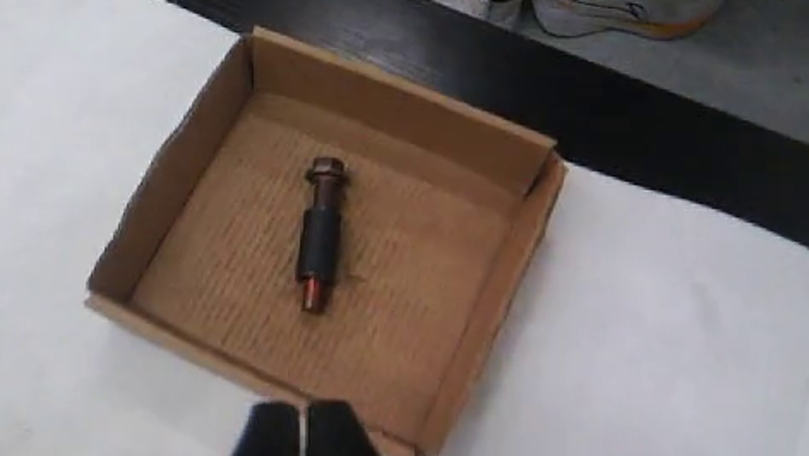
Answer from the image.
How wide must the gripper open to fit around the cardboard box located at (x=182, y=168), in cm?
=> About 17.3 centimeters.
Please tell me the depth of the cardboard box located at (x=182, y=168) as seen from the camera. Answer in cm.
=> The cardboard box located at (x=182, y=168) sits about 40.7 centimeters away.
